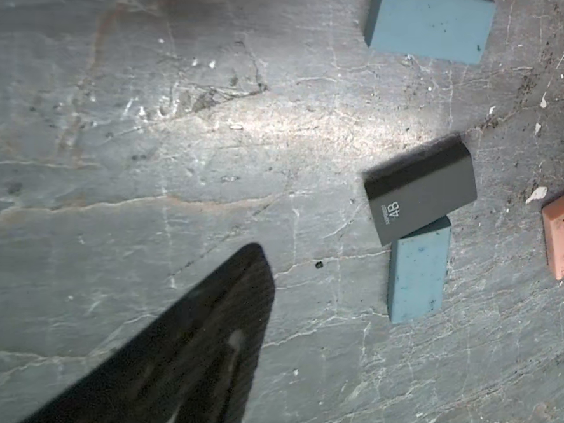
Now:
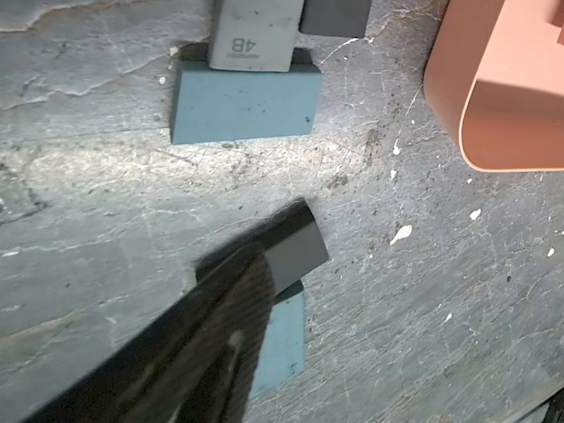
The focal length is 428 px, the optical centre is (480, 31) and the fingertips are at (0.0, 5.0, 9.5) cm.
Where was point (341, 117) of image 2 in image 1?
[500, 57]
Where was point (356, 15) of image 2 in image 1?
out of view
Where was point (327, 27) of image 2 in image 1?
out of view
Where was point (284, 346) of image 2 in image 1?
[428, 279]
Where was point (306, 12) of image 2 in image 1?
out of view
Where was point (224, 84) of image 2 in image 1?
out of view
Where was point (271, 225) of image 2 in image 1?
[429, 153]
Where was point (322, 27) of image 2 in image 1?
out of view
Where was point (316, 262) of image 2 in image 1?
[461, 201]
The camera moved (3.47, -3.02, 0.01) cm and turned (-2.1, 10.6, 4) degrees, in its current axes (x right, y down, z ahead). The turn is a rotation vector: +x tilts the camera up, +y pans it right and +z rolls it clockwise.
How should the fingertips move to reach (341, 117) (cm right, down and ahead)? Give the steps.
In image 1: (500, 57)
Lens distortion: small
Corrected for the turn = (500, 57) rotated by (2.1, -10.6, -4) degrees = (422, 43)
Parallax in x = 422 - 341 = 81 px
Pixels from centre = 422 - 480 = -58 px
Depth = (focal length · move right - pixels from centre · move ahead) / parallax = (428 · 3.47 - (-58) · 0.01) / 81 = (1485.16 - (-0.58)) / 81 = 1485.74 / 81 = 18.3 cm
Right of the camera ≈ -6.0 cm
Down from the camera ≈ 3.5 cm
Offset = (right, down, depth) - fingertips = (-6.0, 3.5, 18.3) - (0.0, 5.0, 9.5) = (-6.0, -1.5, 8.8) cm
If I closed now, would that point be between the fingertips? no
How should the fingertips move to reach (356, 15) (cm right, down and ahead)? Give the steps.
In image 1: out of view, so can't triangulate
Depth ≈ 16.2 cm
Right of the camera = (x - centre x) · depth / focal length = (356 - 480) · 16.2 / 428 = -4.7 cm
Down from the camera = (y - centre y) · depth / focal length = (15 - 31) · 16.2 / 428 = -0.6 cm
Offset = (right, down, depth) - fingertips = (-4.7, -0.6, 16.2) - (0.0, 5.0, 9.5) = (-4.7, -5.6, 6.7) cm
If I closed now, would that point be between the fingertips? no
